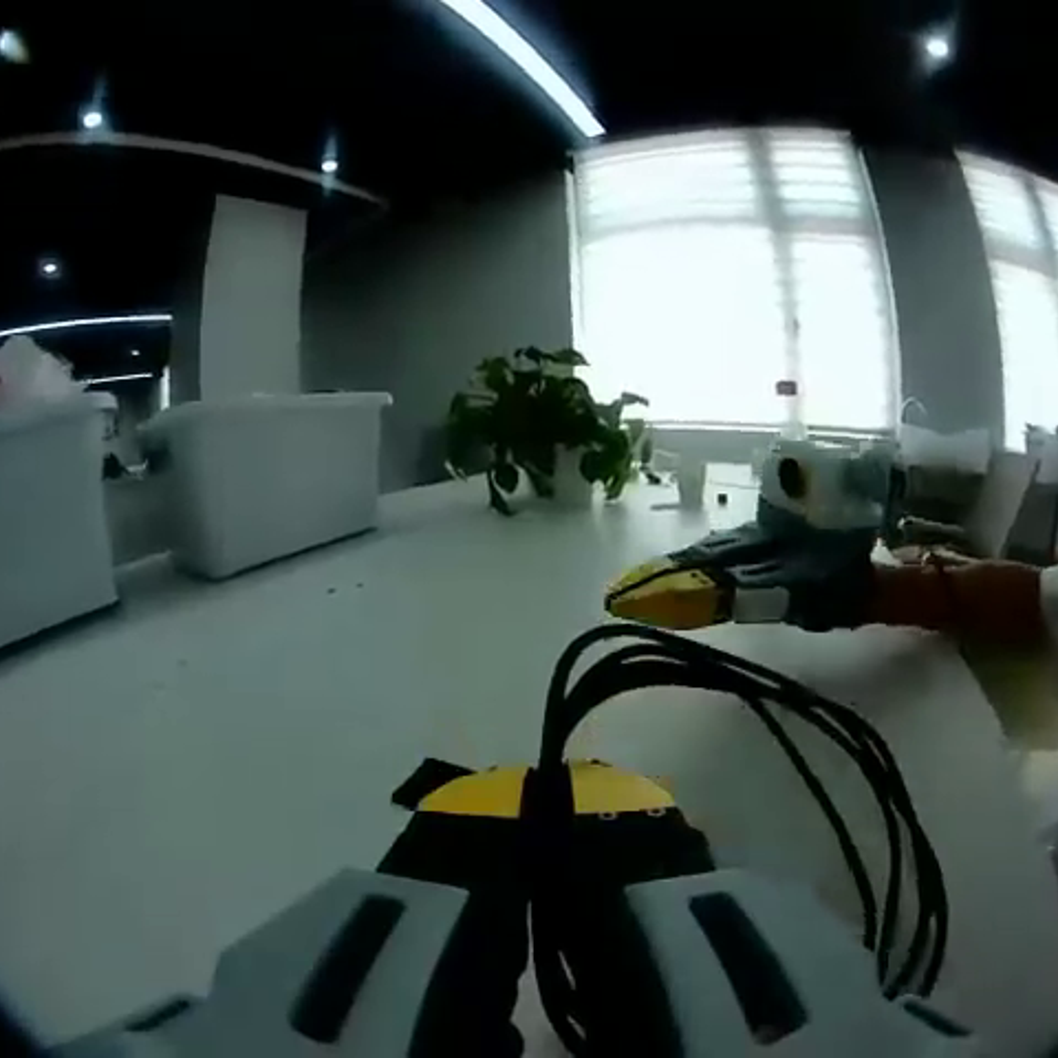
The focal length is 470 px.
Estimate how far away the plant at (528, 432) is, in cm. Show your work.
Real span ≈ 34.7 cm
Edges: (446, 432), (627, 432)
Span in pixels = 627 - 446 = 181 px
Distance = focal length · real span / span in pixels = 470 · 34.7 / 181 = 90.1 cm
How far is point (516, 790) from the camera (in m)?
0.09
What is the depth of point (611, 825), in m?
0.07
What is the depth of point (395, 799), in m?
0.19
